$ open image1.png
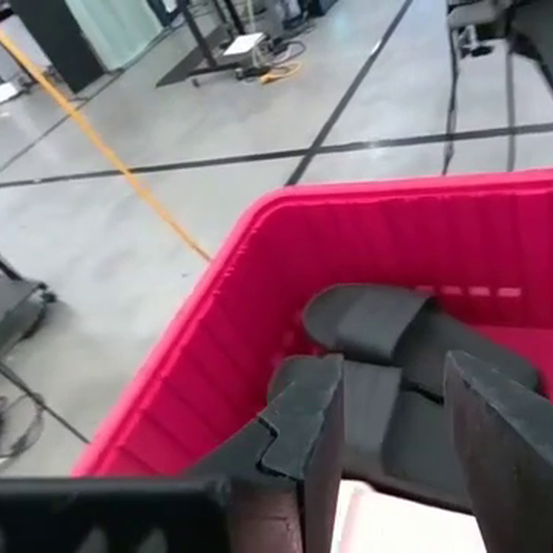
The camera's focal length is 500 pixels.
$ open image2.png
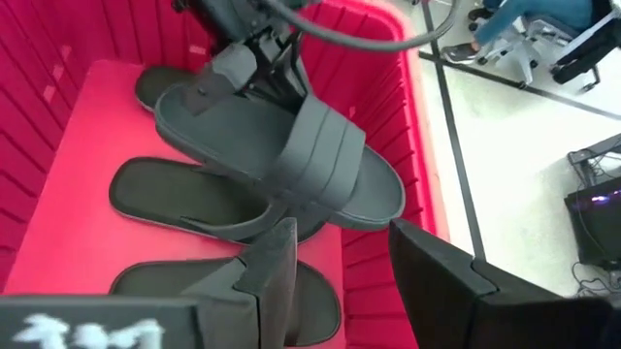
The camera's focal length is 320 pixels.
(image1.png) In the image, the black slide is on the right.
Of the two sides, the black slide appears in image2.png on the left.
